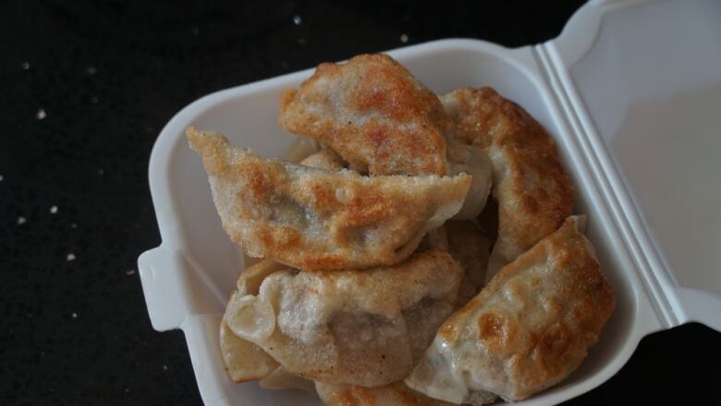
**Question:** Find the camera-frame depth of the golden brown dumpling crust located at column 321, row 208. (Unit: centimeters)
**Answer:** About 36.0 centimetres.

